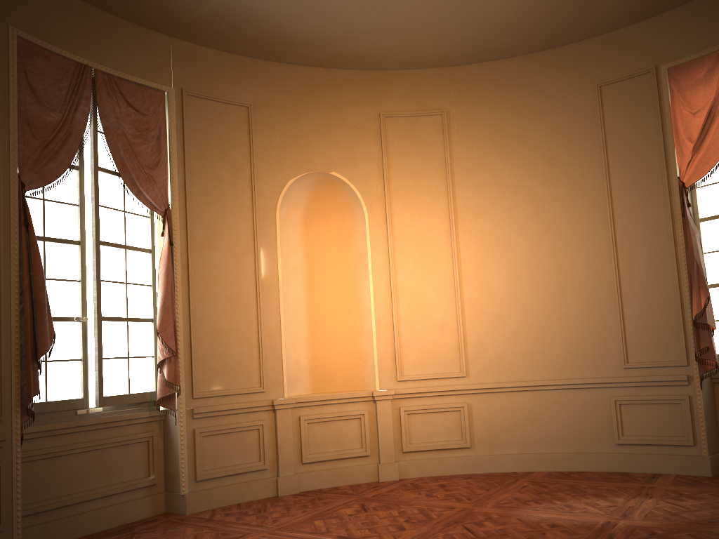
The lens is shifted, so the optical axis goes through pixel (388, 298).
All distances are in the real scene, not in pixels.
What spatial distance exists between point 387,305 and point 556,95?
2752mm

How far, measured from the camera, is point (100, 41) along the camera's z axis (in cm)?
516

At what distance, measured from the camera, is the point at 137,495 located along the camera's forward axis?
524cm

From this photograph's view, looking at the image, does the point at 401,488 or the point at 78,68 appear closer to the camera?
the point at 78,68

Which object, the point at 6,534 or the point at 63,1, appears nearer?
the point at 6,534

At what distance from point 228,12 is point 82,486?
13.4 ft

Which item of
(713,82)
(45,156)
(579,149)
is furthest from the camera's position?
(579,149)

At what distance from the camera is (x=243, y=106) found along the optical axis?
19.9 feet

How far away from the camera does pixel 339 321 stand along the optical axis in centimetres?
666

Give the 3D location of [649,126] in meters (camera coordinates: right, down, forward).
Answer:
(2.47, -1.62, 5.88)

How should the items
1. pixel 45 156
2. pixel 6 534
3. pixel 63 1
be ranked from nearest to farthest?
pixel 6 534 → pixel 45 156 → pixel 63 1

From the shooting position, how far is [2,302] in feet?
13.8

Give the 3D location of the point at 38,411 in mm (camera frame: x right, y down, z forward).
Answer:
(-2591, 841, 4619)

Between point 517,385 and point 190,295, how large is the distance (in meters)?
3.25

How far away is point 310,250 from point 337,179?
32.1 inches

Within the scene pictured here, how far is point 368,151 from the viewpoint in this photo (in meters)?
6.52

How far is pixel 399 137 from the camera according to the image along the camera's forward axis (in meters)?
6.58

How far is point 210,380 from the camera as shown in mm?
5578

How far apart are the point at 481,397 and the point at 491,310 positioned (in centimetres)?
89

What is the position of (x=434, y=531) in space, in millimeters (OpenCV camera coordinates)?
(319, 1617, 4313)

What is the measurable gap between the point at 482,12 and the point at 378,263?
8.36 ft

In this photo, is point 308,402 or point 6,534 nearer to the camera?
point 6,534

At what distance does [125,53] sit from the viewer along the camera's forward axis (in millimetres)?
5339
